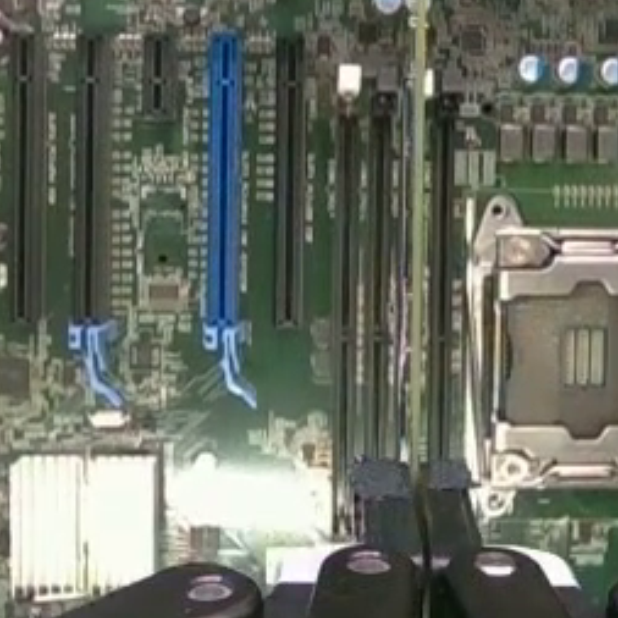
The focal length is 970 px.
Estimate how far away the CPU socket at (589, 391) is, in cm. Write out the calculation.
Actual size ≈ 8.3 cm
Edge pixels: (589, 230), (589, 487)
Size in the image = 487 - 230 = 257 px
Depth = focal length × actual size / size in the image = 970 × 8.3 / 257 = 31.3 cm
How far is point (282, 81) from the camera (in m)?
0.301
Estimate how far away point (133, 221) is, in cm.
30.5
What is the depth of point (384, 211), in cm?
30.8
